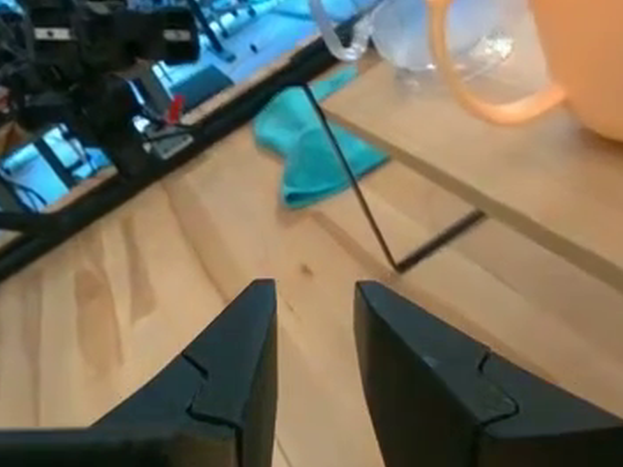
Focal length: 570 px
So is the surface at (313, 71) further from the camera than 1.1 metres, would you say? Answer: nope
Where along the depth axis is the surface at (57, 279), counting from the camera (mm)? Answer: 675 millimetres
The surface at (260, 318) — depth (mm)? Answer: 87 millimetres
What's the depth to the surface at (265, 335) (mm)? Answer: 81 millimetres
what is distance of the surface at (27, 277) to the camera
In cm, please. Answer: 72.1 centimetres
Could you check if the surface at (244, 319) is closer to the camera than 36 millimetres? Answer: nope
